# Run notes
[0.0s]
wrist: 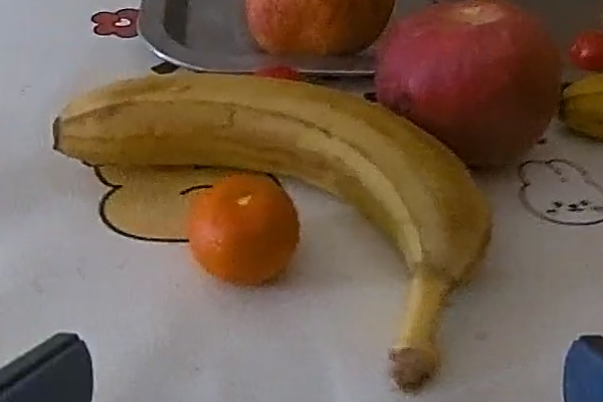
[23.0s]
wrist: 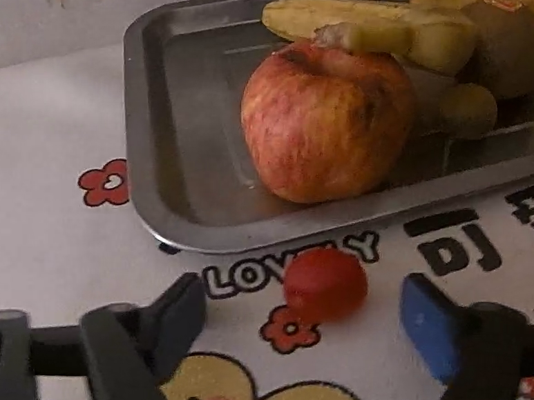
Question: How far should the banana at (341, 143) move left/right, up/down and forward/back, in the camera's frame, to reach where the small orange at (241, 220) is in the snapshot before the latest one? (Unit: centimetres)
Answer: 2.9 cm left, 2.3 cm down, 2.8 cm back

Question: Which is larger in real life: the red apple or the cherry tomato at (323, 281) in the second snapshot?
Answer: the red apple

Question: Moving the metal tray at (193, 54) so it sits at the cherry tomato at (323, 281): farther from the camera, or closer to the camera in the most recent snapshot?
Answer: closer

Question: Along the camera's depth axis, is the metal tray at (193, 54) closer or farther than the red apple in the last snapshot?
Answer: farther

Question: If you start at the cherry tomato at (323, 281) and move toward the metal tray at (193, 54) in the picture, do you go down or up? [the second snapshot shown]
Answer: up

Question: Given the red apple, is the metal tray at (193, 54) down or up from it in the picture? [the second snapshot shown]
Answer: up

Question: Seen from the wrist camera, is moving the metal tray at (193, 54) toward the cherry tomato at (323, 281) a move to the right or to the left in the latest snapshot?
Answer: right

